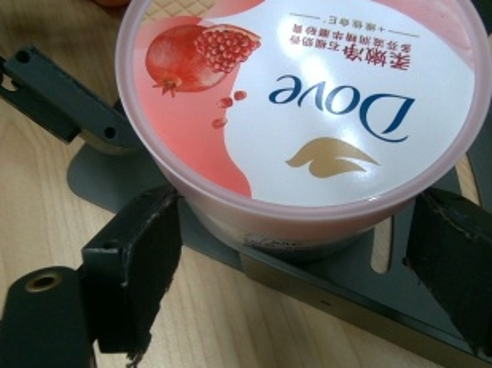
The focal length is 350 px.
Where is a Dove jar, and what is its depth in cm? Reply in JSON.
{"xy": [306, 102], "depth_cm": 7.2}
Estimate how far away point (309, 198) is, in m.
0.065
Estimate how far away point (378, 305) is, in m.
0.107
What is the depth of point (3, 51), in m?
0.203
